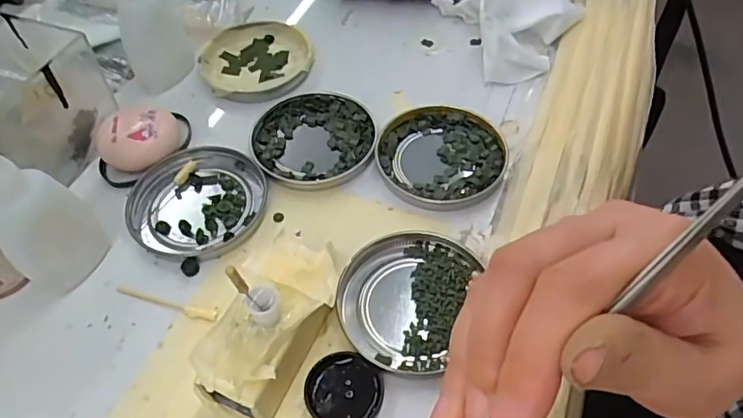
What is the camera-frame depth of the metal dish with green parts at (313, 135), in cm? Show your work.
Edge pixels: (250, 140), (376, 140)
Physical size across the view: about 8.1 cm
Apparent size = 376 - 250 = 126 px
Focal length: about 560 px
Distance from the camera = focal length * physical size / apparent size = 560 * 8.1 / 126 = 36.0 cm
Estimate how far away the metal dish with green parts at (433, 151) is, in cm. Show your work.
Edge pixels: (375, 158), (508, 158)
Physical size across the view: about 8.2 cm
Apparent size = 508 - 375 = 133 px
Distance from the camera = focal length * physical size / apparent size = 560 * 8.2 / 133 = 34.5 cm
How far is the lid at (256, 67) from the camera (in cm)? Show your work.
Edge pixels: (198, 60), (314, 60)
Physical size across the view: about 8.4 cm
Apparent size = 314 - 198 = 116 px
Distance from the camera = focal length * physical size / apparent size = 560 * 8.4 / 116 = 40.6 cm
